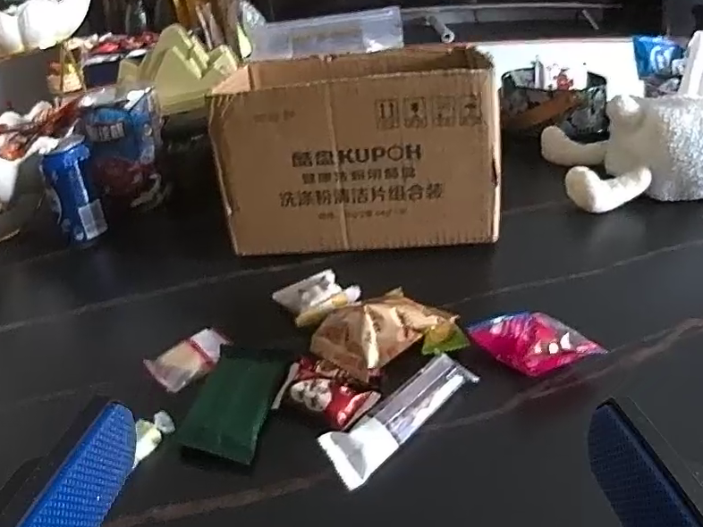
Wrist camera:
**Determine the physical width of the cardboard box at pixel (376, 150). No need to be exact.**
Approximately 231 mm

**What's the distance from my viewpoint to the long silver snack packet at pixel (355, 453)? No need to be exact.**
Approximately 277 mm

